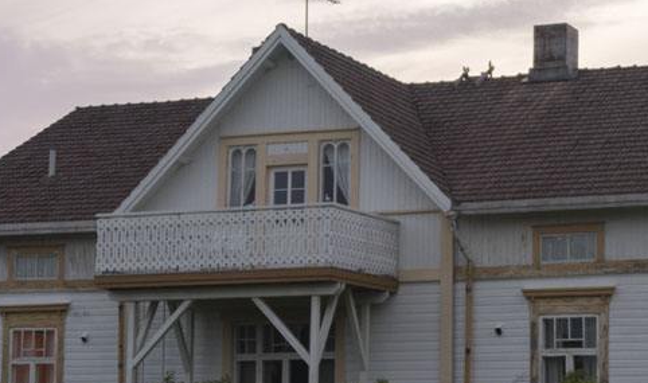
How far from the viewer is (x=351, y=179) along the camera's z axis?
31378mm

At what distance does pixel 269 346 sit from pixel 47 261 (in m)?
4.92

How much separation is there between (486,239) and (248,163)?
15.2 ft

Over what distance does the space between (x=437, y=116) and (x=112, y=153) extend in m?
6.49

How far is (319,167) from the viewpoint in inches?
1245

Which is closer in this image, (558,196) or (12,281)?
(558,196)

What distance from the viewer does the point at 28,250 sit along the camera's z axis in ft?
113

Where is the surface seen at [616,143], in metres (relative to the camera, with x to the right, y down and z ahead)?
(4.85, -0.79, 30.37)

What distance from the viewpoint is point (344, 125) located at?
3149 cm

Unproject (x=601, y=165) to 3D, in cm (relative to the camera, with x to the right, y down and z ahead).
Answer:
(449, -41, 2964)

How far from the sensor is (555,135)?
31.4 meters

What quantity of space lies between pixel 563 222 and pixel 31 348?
10416mm

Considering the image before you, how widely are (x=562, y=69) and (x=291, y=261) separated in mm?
7631

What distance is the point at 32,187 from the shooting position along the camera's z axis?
35124 mm

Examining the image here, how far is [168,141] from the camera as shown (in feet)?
117

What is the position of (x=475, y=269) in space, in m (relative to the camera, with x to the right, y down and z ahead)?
(2.47, 1.28, 30.15)

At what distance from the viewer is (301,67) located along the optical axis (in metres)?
31.9

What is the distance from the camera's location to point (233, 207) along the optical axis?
103ft

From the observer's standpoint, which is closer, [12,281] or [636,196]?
[636,196]

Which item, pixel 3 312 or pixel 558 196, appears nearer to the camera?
pixel 558 196

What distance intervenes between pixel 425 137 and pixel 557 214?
3.85 m
